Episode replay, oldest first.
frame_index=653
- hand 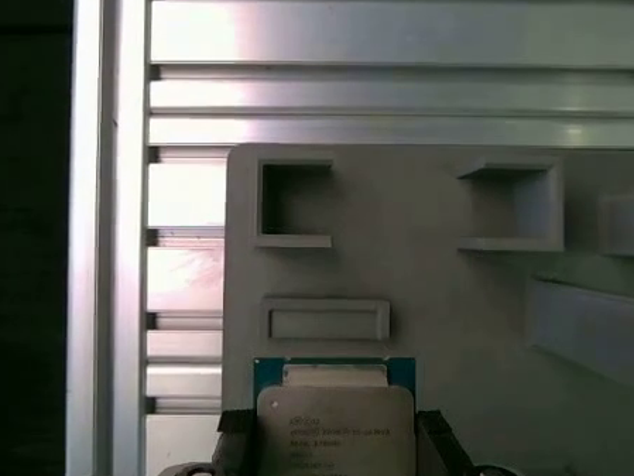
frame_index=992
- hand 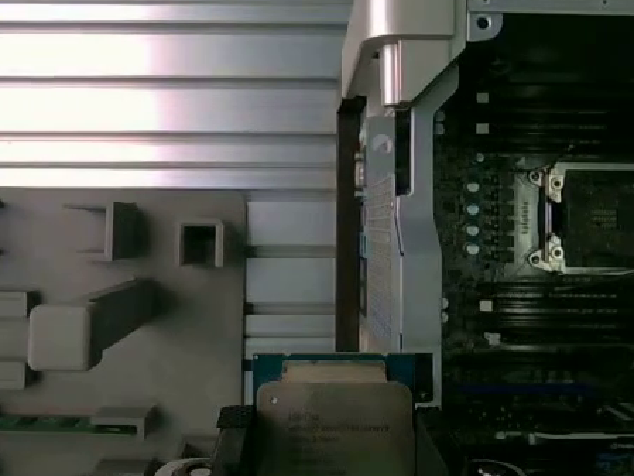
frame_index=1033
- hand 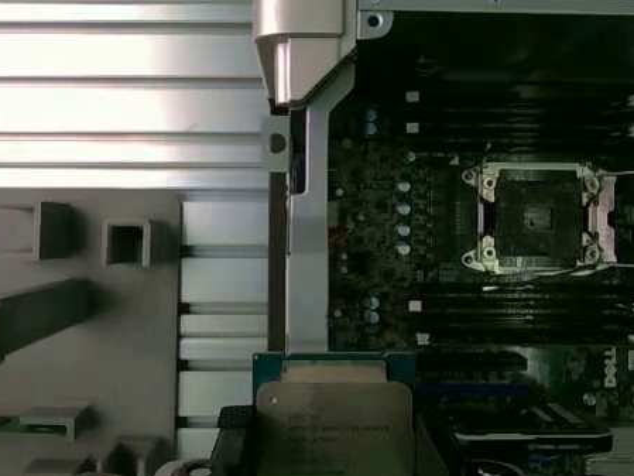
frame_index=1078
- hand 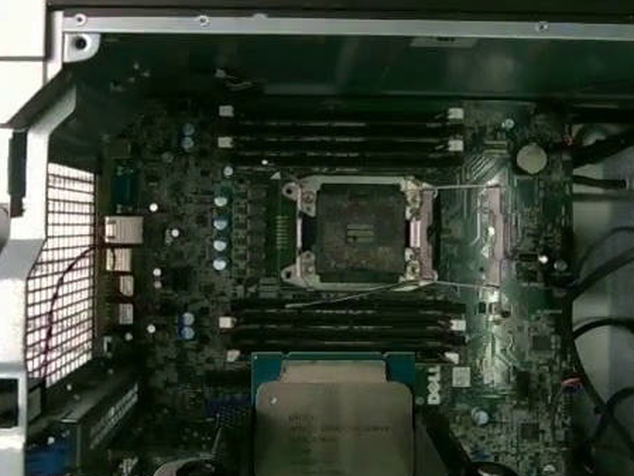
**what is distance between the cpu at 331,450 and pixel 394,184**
0.242 m

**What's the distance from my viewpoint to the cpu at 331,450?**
0.153 m

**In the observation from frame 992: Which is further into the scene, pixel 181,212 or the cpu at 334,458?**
pixel 181,212

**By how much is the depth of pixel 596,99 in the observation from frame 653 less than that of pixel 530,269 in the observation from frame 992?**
0.108 m

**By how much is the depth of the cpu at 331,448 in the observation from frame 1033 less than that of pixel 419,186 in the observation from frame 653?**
0.111 m

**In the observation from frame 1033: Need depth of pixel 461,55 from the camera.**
0.308 m

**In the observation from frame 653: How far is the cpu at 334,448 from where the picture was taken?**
0.153 m

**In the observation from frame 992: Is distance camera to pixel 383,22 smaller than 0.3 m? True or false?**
true

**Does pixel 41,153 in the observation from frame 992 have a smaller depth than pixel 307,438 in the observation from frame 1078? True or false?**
false

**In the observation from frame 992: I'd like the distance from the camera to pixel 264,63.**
0.391 m

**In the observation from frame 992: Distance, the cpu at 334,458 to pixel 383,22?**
0.166 m

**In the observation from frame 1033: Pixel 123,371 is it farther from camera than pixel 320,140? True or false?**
true

